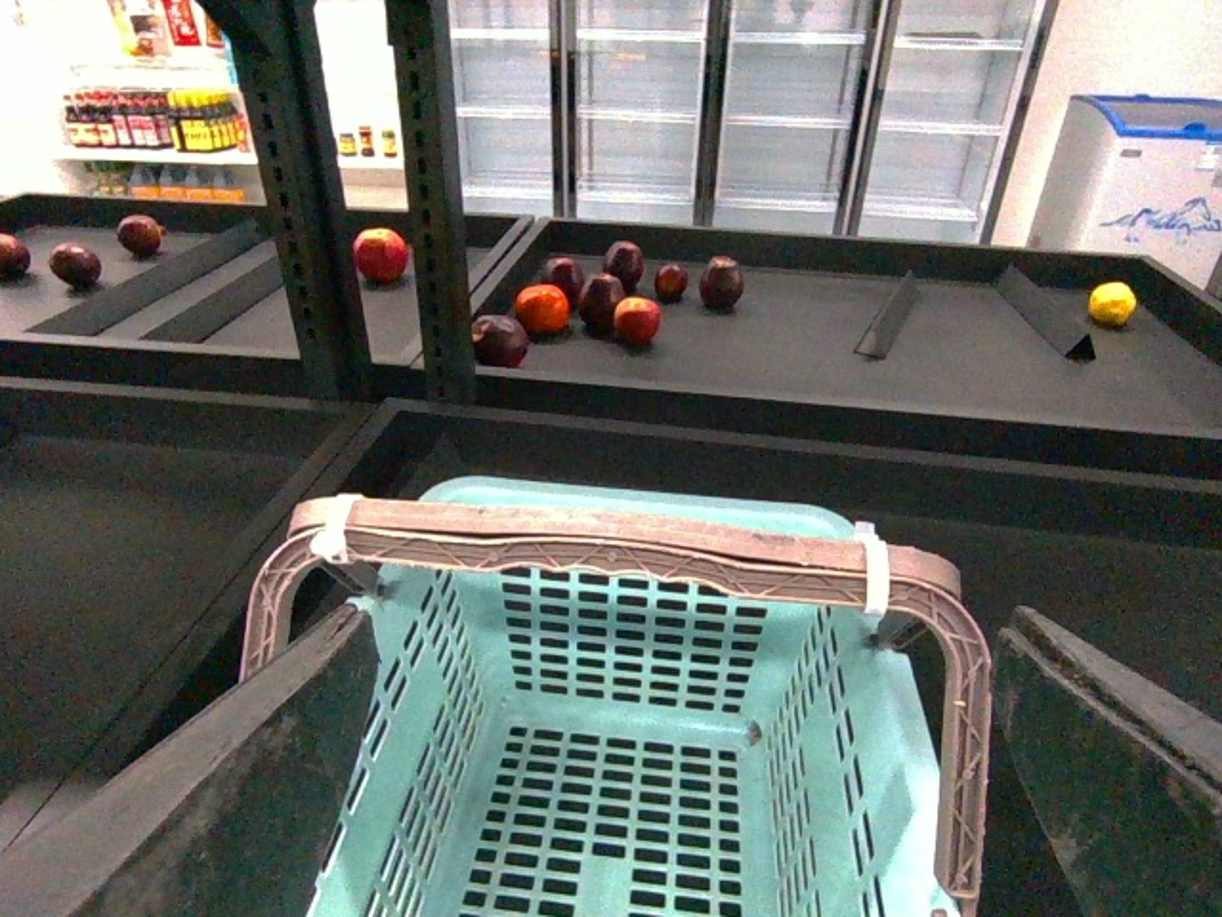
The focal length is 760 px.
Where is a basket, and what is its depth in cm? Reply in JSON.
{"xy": [638, 715], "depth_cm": 58.0}
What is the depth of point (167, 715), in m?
0.514
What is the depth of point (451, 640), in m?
0.505
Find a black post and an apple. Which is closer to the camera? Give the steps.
Black post: at (430, 234), depth ≈ 78.7 cm
Apple: at (638, 316), depth ≈ 120.3 cm
Compare the depths: 78.7 < 120.3
Closer: black post
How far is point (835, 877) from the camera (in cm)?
37.7
